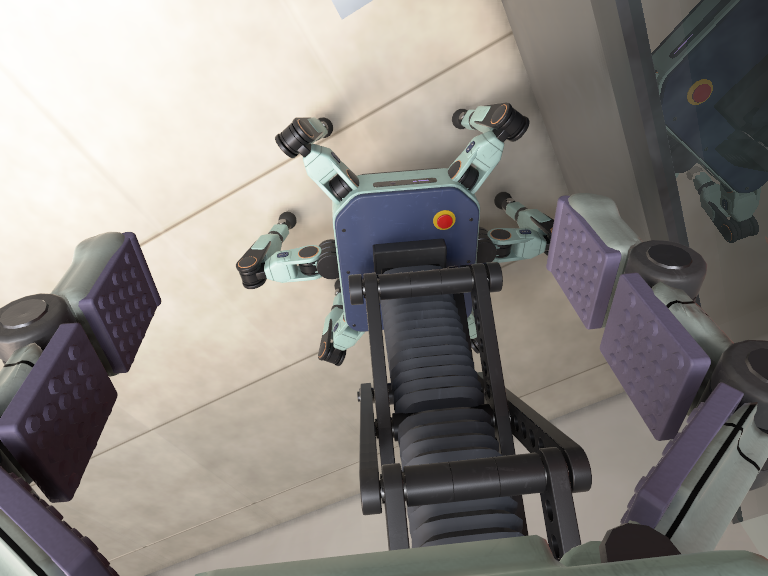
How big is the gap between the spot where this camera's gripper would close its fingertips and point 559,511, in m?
0.538

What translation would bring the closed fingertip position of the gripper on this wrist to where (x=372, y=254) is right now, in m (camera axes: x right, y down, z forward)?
(-0.017, -0.062, 1.006)

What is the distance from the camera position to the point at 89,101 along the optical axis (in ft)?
3.874

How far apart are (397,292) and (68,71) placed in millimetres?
894

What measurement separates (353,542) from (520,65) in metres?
1.819

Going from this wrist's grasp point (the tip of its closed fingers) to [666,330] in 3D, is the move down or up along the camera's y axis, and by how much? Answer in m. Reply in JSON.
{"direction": "down", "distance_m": 0.018}

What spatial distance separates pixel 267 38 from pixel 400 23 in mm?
290

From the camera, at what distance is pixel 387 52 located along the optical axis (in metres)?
1.172

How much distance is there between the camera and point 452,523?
650 mm

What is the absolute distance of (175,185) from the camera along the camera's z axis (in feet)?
4.332

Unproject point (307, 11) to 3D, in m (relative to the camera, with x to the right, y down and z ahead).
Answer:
(-0.162, -0.585, 1.109)

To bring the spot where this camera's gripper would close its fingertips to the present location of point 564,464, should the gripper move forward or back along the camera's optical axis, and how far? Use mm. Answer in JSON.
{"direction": "forward", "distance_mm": 445}

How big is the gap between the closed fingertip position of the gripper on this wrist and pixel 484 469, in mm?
511

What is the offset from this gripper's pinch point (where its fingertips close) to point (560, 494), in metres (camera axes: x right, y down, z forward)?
(0.202, 0.237, 0.435)

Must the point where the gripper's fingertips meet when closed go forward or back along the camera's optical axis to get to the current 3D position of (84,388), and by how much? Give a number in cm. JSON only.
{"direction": "back", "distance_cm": 3.6}

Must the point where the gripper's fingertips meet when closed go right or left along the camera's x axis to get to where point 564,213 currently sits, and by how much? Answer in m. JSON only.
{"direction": "right", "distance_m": 0.054}

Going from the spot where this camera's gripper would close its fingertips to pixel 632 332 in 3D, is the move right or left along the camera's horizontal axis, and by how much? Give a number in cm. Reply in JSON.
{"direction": "right", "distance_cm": 5.8}

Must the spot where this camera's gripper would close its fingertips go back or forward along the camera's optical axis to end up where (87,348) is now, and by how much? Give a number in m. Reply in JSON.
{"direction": "back", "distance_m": 0.034}

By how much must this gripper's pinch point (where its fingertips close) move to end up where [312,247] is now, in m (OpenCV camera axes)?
(-0.156, -0.082, 1.064)

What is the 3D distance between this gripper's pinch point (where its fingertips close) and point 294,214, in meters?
1.294
